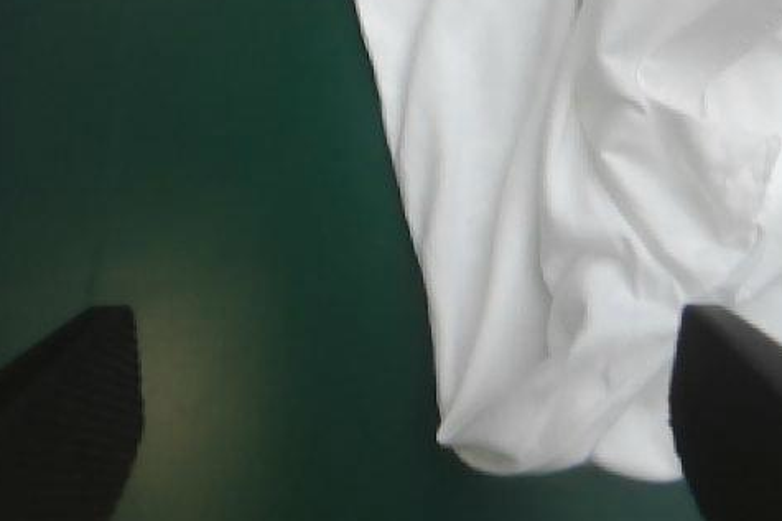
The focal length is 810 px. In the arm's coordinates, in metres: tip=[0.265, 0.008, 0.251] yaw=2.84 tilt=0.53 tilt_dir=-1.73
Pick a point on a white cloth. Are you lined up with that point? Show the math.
White cloth: pixel (649, 7)
Spot straight below the gripper: (450, 313)
Offset right in the image ≈ 0.069 m
Offset up in the image ≈ 0.097 m
Image right, in the arm's axes = (cos(yaw), sin(yaw)) = (cos(2.84), sin(2.84)) = (-0.955, 0.297)
Image up, in the arm's axes = (-sin(yaw), cos(yaw)) = (-0.297, -0.955)
Move = offset right × image right + offset up × image up = 0.069 × (-0.955, 0.297) + 0.097 × (-0.297, -0.955) = (-0.095, -0.072) m
Target = tip + move = (0.265, 0.008) + (-0.095, -0.072) = (0.170, -0.064) m
Length of the move = √((-0.095)² + (-0.072)²) = 0.119 m
Lined up (within 0.02 m)? 0.119 ≥ 0.02, so no
